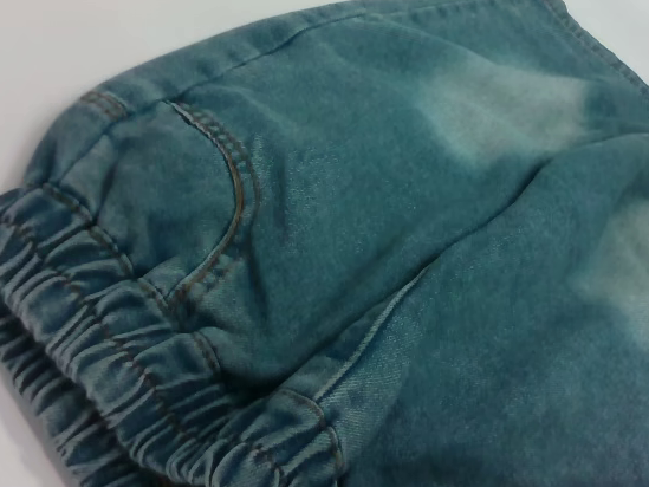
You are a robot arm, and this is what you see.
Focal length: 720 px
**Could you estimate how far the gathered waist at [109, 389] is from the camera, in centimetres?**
The camera sees the gathered waist at [109, 389] at a depth of 20.7 centimetres.

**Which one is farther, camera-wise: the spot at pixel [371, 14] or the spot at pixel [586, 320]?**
Between the spot at pixel [371, 14] and the spot at pixel [586, 320], the more distant from the lens is the spot at pixel [371, 14].

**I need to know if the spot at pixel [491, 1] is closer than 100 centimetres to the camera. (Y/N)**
Y

